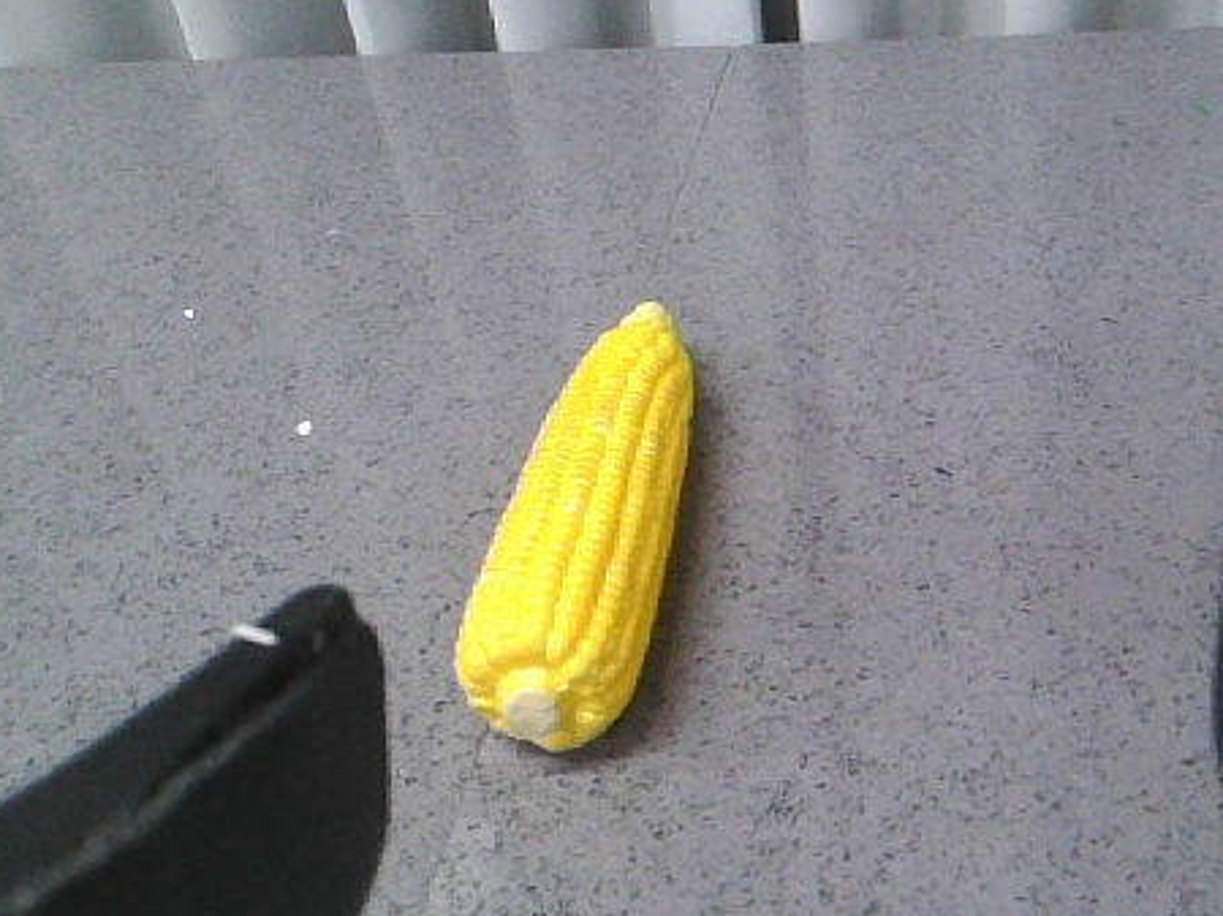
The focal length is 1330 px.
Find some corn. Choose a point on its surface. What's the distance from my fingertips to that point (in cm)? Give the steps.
Where the fingertips would meet: at (816, 673), depth ~ 11.7 cm
Corn: at (585, 525), depth ~ 36.4 cm
Ahead = object depth - fingertip depth = 36.4 - 11.7 = 24.7 cm
Right of the fingertips ~ -5.6 cm
Down from the fingertips ~ 2.8 cm
Total distance = sqrt(ahead**2 + right**2 + down**2) = sqrt(24.7**2 + (-5.6)**2 + 2.8**2) = 25.5 cm
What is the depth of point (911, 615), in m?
0.391
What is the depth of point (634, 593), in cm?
36.0
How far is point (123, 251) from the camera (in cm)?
61.1
